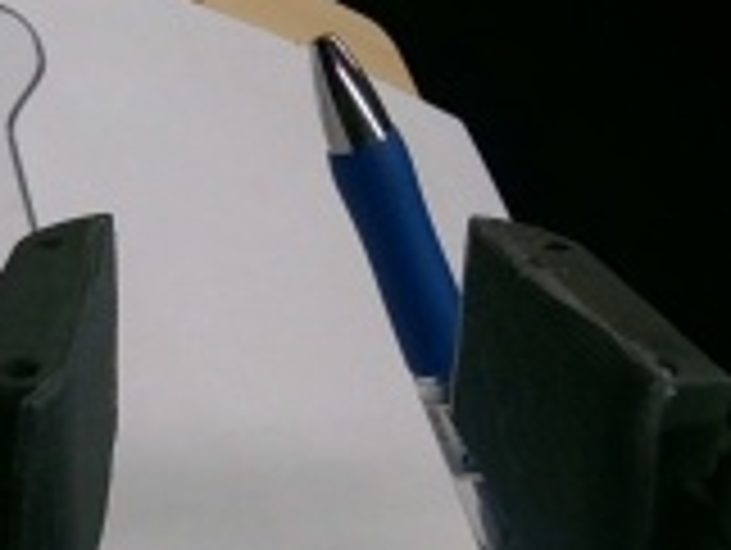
Of the surface at [297, 179] and the surface at [224, 452], which one is farther from the camera?
The surface at [297, 179] is the farther one.
How far back from the lens is the surface at [419, 284]?
That's 15.4 centimeters.
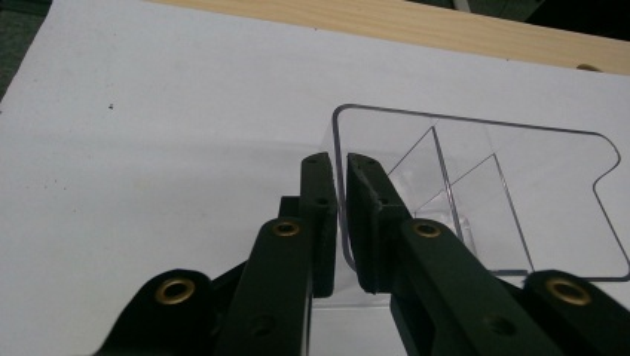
Of the surface at [137, 24] and the surface at [51, 70], which one is farther from the camera?
The surface at [137, 24] is the farther one.
How far back from the lens is the surface at [125, 255]?
That's 17.2 centimeters.
